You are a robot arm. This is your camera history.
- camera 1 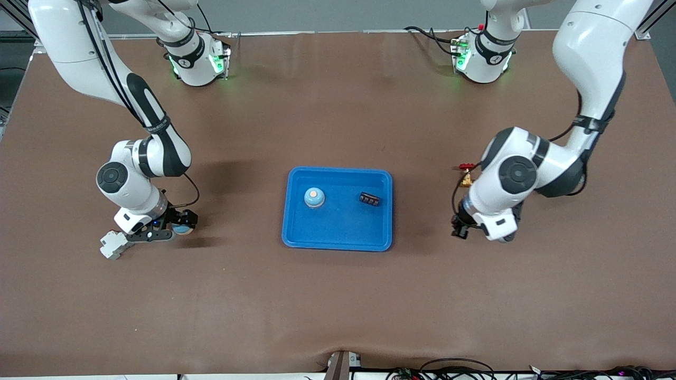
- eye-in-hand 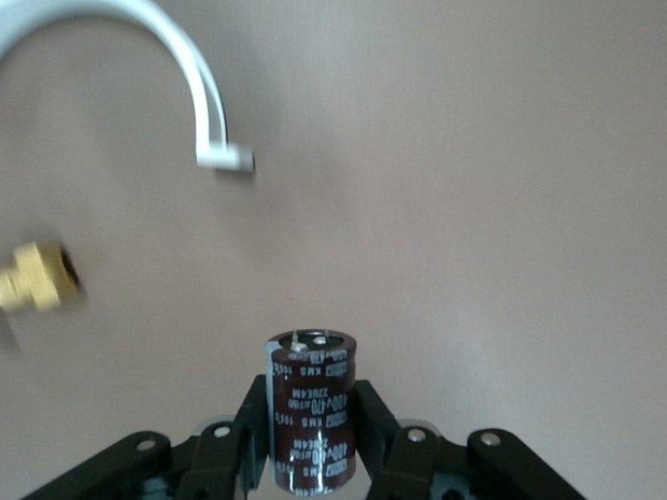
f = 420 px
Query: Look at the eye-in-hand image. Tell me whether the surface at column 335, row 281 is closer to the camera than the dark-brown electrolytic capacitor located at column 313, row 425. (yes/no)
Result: No
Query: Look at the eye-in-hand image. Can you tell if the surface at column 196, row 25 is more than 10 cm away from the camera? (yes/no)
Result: Yes
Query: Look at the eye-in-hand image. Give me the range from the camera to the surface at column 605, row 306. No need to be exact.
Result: 26 cm
